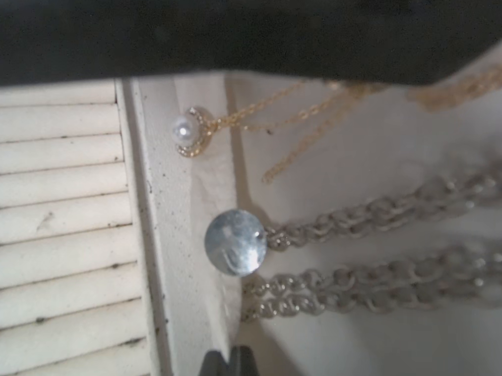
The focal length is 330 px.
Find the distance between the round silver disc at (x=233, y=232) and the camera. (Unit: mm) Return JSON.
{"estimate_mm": 94}
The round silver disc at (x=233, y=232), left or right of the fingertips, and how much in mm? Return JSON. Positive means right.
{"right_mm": 3}
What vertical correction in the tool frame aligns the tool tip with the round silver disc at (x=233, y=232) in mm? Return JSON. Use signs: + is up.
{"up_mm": 30}
